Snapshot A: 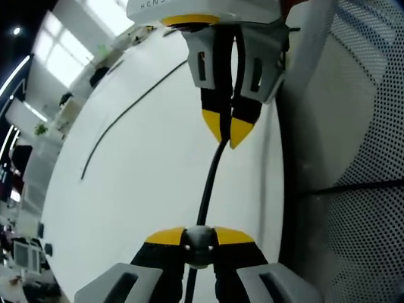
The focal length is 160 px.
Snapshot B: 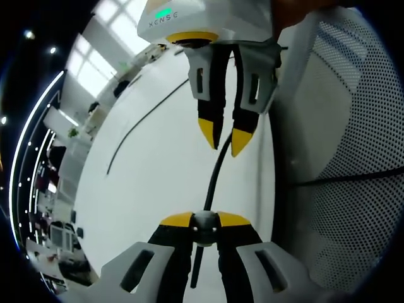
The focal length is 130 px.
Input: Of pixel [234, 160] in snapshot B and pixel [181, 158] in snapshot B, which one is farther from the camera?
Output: pixel [181, 158] in snapshot B
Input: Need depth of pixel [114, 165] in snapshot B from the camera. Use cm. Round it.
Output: 43cm
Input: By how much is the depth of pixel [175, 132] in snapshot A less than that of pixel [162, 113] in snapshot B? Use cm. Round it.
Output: 10cm
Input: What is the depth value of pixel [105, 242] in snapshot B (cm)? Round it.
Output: 28cm
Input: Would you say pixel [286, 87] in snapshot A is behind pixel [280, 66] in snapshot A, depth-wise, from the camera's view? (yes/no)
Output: yes
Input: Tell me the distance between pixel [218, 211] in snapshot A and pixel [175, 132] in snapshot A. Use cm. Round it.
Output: 17cm
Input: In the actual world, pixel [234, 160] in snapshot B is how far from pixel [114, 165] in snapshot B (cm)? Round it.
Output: 44cm
